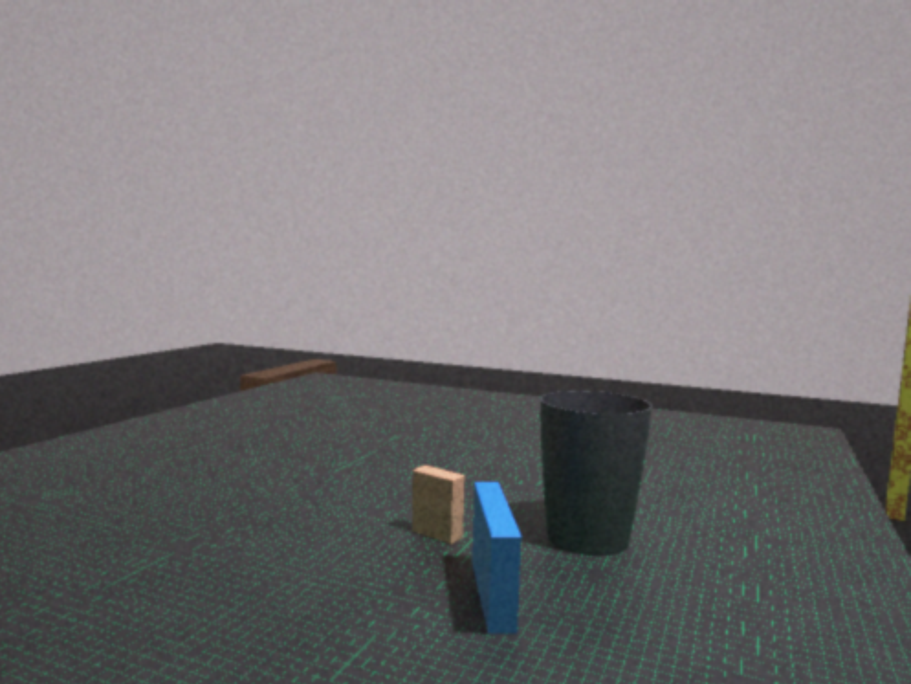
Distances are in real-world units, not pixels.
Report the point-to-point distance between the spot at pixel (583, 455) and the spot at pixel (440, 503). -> 0.13 m
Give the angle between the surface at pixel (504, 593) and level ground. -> 90°
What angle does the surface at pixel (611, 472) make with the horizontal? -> 85°
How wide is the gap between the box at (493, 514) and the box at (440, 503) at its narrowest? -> 0.04 m
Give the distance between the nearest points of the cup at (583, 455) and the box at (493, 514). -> 0.06 m
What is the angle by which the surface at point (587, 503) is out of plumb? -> 6°
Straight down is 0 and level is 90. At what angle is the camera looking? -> 83°
